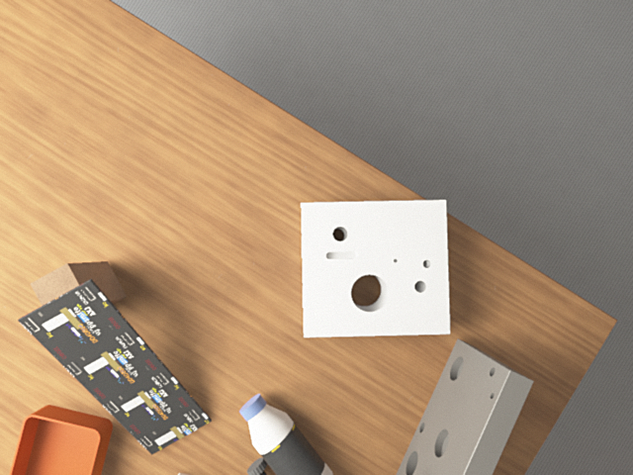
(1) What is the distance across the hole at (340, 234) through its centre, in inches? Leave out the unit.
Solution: 0.7
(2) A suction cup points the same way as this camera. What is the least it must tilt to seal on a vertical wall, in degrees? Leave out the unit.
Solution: 88
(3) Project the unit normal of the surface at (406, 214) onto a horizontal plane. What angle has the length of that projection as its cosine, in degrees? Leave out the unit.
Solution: 90
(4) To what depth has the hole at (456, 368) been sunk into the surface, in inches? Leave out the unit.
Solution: 0.4
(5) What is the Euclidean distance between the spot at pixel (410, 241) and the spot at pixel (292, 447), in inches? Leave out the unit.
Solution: 10.5
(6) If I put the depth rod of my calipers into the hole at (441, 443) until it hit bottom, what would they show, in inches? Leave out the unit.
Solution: 0.3
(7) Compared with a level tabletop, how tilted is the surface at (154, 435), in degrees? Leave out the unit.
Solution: 25
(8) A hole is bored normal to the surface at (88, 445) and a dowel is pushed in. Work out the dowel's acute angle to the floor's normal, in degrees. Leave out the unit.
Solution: 0
